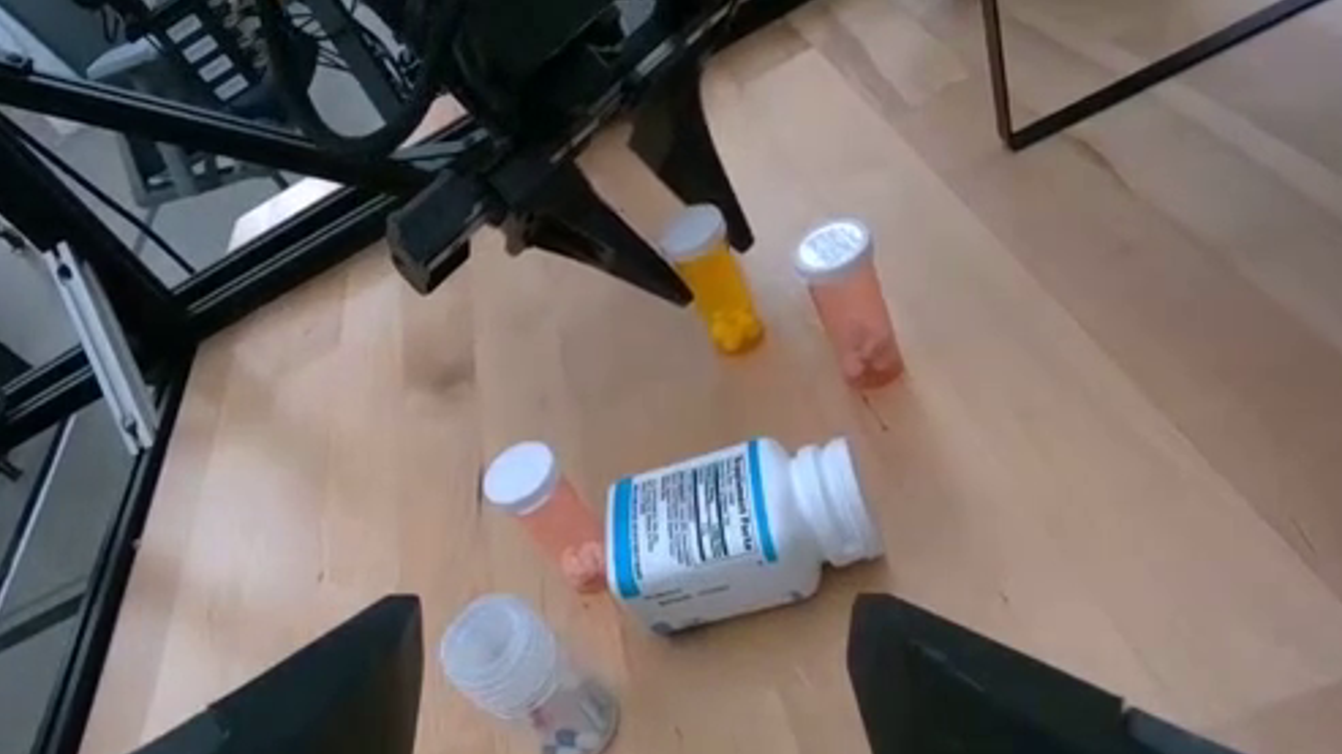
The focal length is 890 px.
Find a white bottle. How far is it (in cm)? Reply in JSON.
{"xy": [730, 521], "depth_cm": 27.4}
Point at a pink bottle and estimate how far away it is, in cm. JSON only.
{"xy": [834, 254], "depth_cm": 29.4}
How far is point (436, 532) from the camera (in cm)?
40.0
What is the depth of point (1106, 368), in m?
0.29
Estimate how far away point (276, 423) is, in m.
0.54
